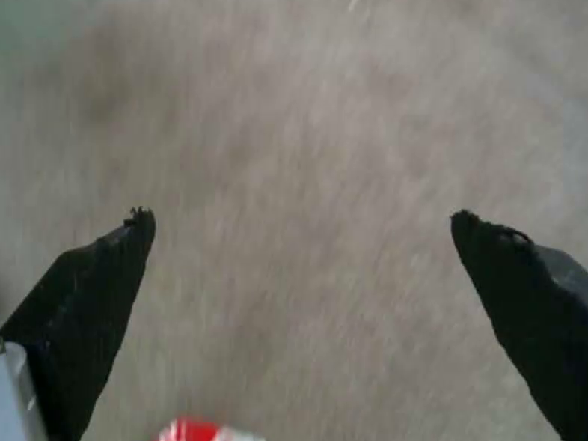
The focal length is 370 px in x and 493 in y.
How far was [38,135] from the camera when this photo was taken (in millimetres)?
389

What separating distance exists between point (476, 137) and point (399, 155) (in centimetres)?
12.9

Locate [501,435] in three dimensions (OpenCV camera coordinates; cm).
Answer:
(19.1, 14.9, 34.4)

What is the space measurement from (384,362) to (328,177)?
0.172 m

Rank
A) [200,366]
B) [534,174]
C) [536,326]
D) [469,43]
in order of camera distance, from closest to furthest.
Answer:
[536,326], [200,366], [534,174], [469,43]

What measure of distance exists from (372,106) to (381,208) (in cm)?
13.2

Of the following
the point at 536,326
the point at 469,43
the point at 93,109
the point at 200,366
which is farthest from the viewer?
the point at 469,43

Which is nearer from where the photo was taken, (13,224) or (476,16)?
(13,224)

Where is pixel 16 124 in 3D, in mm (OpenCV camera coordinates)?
(-308, -80, 389)

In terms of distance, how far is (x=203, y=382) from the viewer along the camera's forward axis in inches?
12.30

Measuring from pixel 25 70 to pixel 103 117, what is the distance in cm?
11.1

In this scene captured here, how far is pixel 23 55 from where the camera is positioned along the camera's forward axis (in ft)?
1.426

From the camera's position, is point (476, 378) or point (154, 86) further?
point (154, 86)

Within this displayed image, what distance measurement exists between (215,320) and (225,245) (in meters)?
0.063

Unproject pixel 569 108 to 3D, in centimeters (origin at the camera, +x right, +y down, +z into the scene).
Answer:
(43.1, -13.2, 59.4)

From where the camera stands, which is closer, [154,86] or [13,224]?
[13,224]

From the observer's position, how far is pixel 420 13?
64.1cm

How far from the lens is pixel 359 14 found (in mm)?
607

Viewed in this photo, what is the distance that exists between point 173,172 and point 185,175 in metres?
0.014

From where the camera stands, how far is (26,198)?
35.4 cm

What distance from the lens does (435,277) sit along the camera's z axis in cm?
40.7

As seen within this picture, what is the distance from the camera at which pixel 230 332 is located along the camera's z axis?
1.106ft

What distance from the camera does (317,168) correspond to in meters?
0.444
